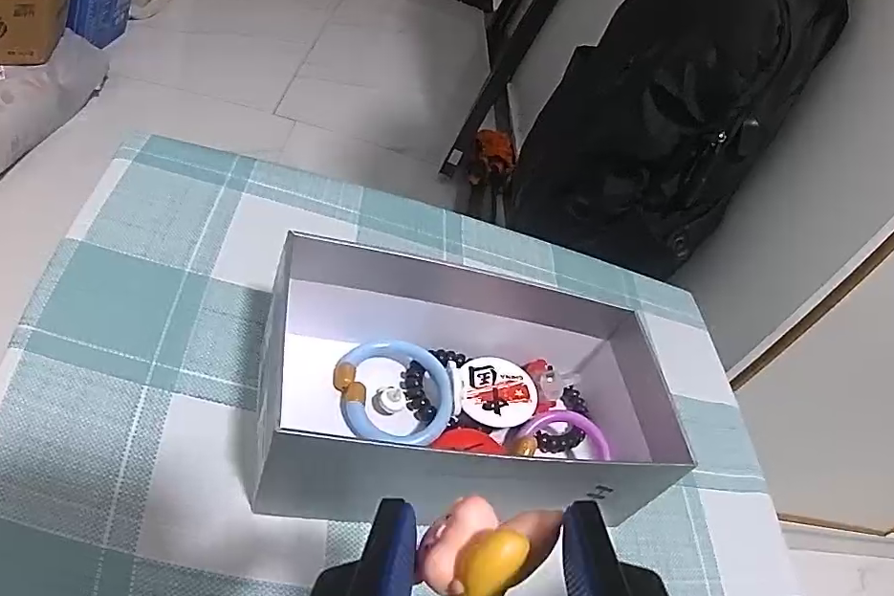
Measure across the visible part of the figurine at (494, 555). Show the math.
Real size ≈ 2.1 cm
Edge pixels: (447, 510), (520, 581)
Size in the image = √((520 - 447)² + (581 - 510)²) = 102 px
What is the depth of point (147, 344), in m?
0.231
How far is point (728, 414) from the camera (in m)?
0.394
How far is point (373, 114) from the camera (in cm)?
125.3
